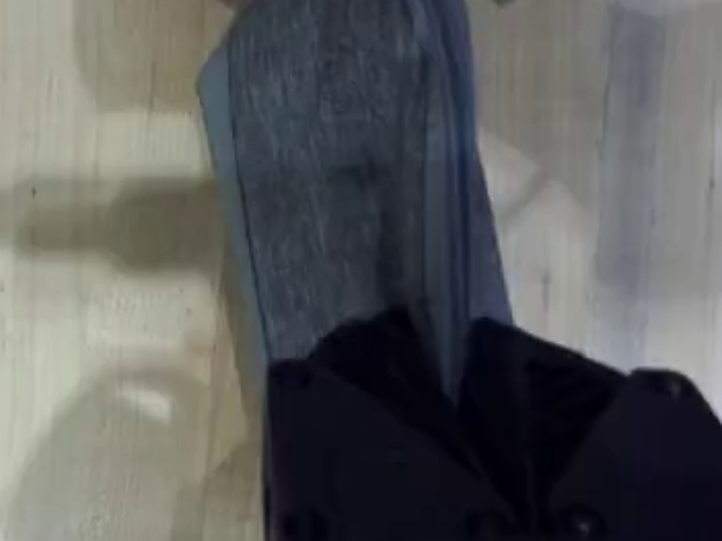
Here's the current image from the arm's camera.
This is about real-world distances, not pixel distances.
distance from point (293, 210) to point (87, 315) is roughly 87 millimetres
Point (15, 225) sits 246 millimetres from the camera.
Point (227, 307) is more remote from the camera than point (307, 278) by 41 millimetres.
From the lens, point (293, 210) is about 222 millimetres away.
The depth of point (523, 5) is 293 millimetres.
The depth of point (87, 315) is 250 millimetres.
